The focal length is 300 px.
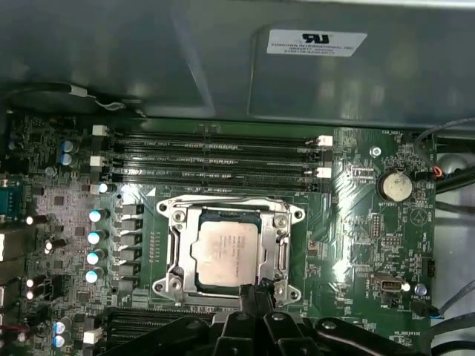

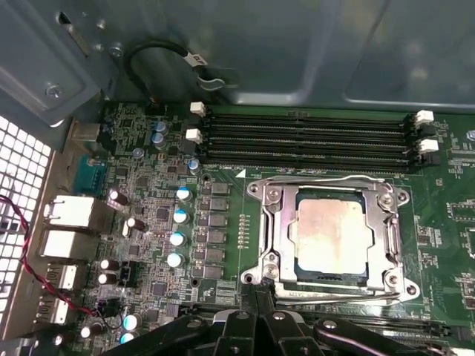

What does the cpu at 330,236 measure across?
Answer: 4.9 centimeters
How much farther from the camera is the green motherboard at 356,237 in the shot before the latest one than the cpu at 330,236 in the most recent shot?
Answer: 3.2 centimeters
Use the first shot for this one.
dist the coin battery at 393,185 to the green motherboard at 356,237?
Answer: 4.4 centimeters
